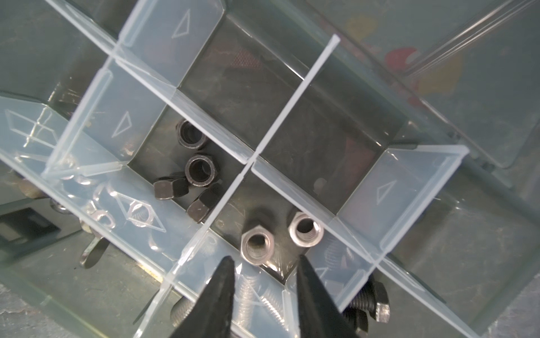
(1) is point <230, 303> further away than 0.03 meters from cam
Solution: yes
